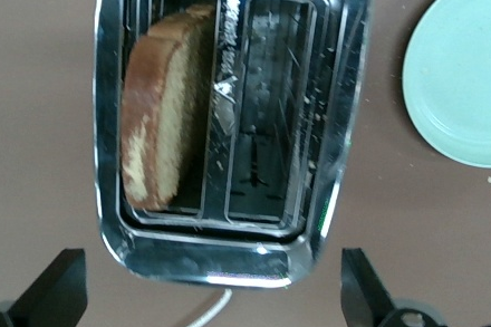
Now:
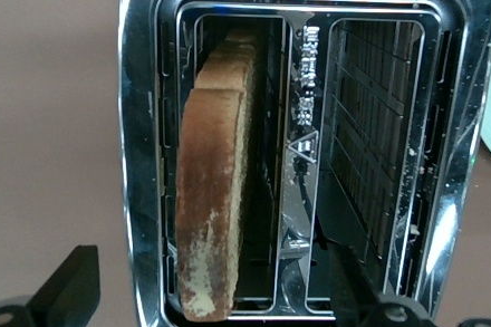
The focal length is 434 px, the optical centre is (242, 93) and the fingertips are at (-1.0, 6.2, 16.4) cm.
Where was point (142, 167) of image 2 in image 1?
[107, 95]
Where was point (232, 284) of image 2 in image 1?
[166, 186]
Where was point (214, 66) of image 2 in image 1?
[164, 24]
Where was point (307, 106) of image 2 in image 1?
[229, 58]
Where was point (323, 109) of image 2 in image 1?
[243, 65]
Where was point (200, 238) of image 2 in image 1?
[135, 134]
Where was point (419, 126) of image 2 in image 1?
[312, 81]
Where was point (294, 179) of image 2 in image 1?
[217, 113]
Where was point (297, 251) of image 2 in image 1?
[220, 171]
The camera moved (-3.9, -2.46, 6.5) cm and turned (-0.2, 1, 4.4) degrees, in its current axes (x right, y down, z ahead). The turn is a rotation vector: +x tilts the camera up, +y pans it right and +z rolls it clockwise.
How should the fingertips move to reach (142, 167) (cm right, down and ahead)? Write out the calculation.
Same point in image 1: (107, 95)
Lens distortion: small
With the camera's turn undone = (107, 95) rotated by (0.2, -1, -4.4) degrees = (99, 104)
Disparity in y = 104 - 167 = -63 px
Pixels from centre = 104 - 93 = 11 px
Depth = (focal length * move down - pixels from centre * move ahead) / disparity = (434 * (-2.46) - 11 * 6.5) / (-63) = (-1067.64 - 71.5) / (-63) = -1139.14 / (-63) = 18.1 cm
Right of the camera = (x - centre x) * depth / focal length = (142 - 242) * 18.1 / 434 = -4.2 cm
Down from the camera = (y - centre y) * depth / focal length = (167 - 93) * 18.1 / 434 = 3.1 cm
From the fingertips = (right, down, depth) - fingertips = (-4.2, 3.1, 18.1) - (-1.0, 6.2, 16.4) = (-3.2, -3.1, 1.7) cm
Between the fingers? no
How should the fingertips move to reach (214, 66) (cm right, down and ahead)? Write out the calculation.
Same point in image 1: (164, 24)
Lens distortion: small
With the camera's turn undone = (164, 24) rotated by (0.2, -1, -4.4) degrees = (151, 29)
Disparity in x = 151 - 214 = -63 px
Pixels from centre = 151 - 242 = -91 px
Depth = (focal length * move right - pixels from centre * move ahead) / disparity = (434 * (-3.9) - (-91) * 6.5) / (-63) = (-1692.6 - (-591.5)) / (-63) = -1101.1 / (-63) = 17.5 cm
Right of the camera = (x - centre x) * depth / focal length = (214 - 242) * 17.5 / 434 = -1.1 cm
Down from the camera = (y - centre y) * depth / focal length = (66 - 93) * 17.5 / 434 = -1.1 cm
From the fingertips = (right, down, depth) - fingertips = (-1.1, -1.1, 17.5) - (-1.0, 6.2, 16.4) = (-0.1, -7.3, 1.1) cm
Between the fingers? no
